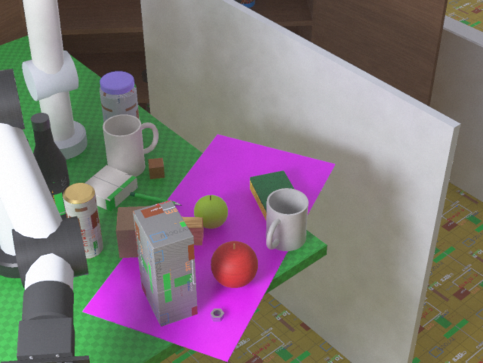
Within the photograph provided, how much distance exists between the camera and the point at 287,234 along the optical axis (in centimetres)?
141.7

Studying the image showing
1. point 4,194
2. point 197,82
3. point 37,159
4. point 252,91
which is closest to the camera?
point 4,194

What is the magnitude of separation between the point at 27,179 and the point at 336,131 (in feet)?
2.782

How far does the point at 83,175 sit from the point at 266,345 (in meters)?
0.851

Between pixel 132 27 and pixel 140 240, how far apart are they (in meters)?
1.359

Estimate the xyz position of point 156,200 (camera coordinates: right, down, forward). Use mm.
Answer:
(-159, 36, 1540)

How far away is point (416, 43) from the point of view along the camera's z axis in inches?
89.33

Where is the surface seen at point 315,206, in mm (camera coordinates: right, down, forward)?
(181, 62, 2003)

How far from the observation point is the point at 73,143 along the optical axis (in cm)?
163.5

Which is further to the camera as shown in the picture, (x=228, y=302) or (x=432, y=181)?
(x=432, y=181)

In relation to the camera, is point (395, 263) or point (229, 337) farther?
point (395, 263)

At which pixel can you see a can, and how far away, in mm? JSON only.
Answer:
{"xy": [87, 215], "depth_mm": 1366}

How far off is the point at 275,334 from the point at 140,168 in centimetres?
83.7

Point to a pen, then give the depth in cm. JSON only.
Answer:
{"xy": [151, 198], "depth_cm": 154.3}

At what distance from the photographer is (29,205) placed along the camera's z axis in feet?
3.774

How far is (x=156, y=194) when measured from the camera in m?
1.565

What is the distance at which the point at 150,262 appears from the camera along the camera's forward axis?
124.6 cm

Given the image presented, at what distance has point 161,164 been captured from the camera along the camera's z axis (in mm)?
1590

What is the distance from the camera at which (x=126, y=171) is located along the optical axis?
5.217 feet
